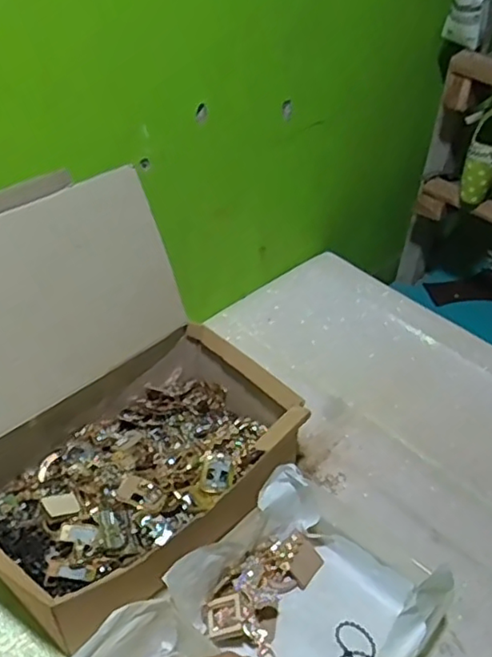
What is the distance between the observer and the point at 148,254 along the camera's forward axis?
694 millimetres

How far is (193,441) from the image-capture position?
27.11 inches

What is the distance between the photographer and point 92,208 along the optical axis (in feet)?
2.129

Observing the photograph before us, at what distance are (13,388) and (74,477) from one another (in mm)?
114

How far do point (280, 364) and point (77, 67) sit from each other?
1.422 feet

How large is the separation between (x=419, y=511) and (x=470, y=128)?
60.5 centimetres

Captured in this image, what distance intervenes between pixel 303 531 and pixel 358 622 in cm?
10.6

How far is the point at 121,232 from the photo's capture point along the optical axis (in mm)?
671

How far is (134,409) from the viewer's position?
28.55 inches

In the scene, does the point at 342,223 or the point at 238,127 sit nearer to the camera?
the point at 238,127

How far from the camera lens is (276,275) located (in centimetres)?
97.0

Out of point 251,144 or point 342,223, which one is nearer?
point 251,144

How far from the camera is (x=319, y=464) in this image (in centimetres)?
72.2

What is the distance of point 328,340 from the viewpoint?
2.885 ft

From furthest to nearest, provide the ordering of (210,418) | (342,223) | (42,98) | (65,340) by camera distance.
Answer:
(342,223), (210,418), (65,340), (42,98)

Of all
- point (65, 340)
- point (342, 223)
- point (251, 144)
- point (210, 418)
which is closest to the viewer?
point (65, 340)

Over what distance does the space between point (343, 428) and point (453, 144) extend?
533 mm

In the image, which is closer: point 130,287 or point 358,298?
point 130,287

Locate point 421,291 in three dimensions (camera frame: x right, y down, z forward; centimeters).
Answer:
(33.8, -6.9, 119.1)

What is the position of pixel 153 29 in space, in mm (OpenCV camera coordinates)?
(-89, -288, 629)

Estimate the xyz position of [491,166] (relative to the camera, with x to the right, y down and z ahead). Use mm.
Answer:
(358, -233, 913)

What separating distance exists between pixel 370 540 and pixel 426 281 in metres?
0.698

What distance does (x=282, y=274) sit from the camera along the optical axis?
3.221 ft
